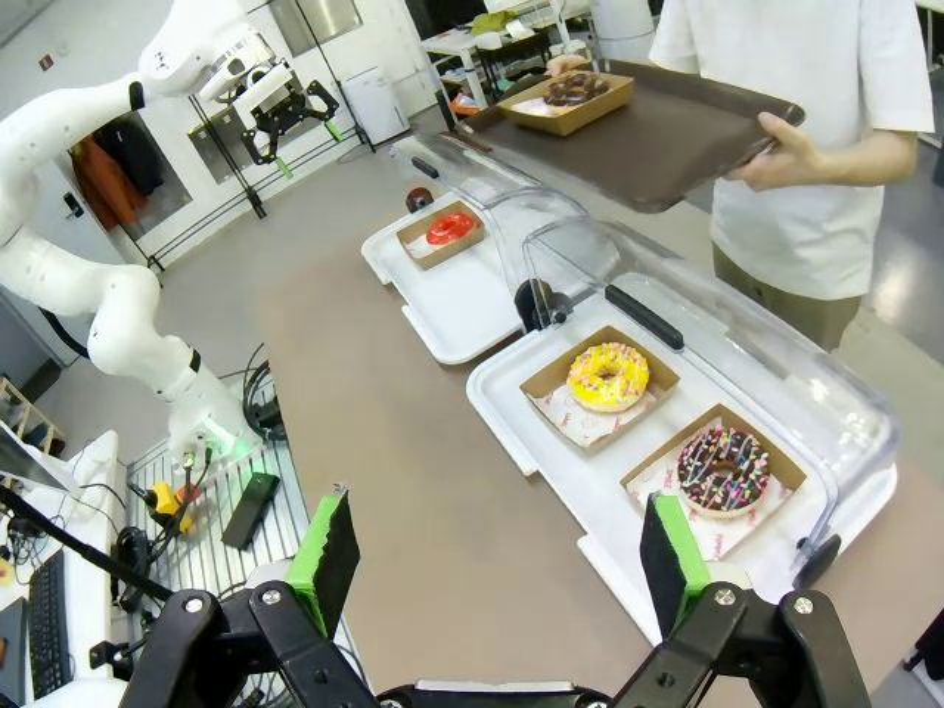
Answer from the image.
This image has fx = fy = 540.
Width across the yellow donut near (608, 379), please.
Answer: 9.3 centimeters.
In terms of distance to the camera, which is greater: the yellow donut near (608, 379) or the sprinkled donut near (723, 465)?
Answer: The yellow donut.
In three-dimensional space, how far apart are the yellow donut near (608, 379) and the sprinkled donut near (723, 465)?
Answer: 17.4 centimeters.
